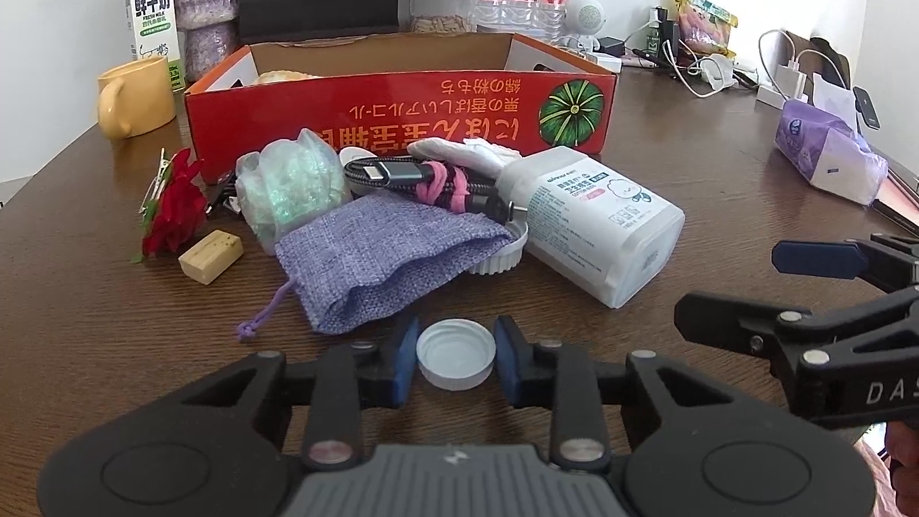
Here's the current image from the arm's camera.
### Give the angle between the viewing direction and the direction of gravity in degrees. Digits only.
53

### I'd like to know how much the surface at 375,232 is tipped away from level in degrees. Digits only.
8

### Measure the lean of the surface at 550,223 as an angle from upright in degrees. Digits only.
10

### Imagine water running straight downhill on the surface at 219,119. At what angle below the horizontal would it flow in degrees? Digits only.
89

